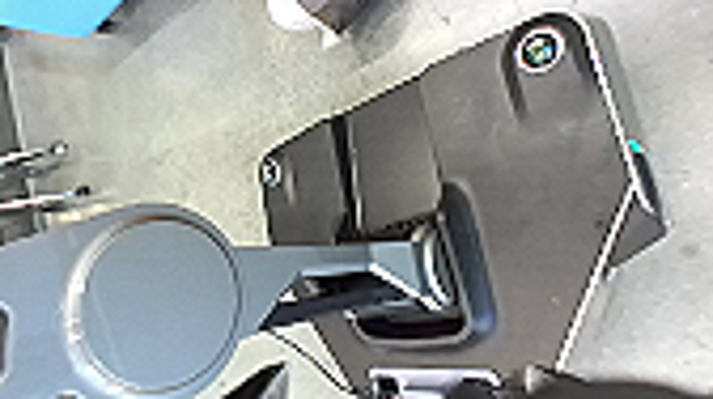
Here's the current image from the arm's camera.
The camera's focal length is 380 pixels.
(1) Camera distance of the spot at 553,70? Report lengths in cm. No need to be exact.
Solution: 48
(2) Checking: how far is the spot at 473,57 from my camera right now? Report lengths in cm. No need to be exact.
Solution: 54
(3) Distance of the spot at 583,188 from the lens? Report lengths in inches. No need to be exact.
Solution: 18
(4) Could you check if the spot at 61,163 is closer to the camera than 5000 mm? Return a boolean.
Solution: true
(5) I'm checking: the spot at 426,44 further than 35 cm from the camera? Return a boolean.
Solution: true
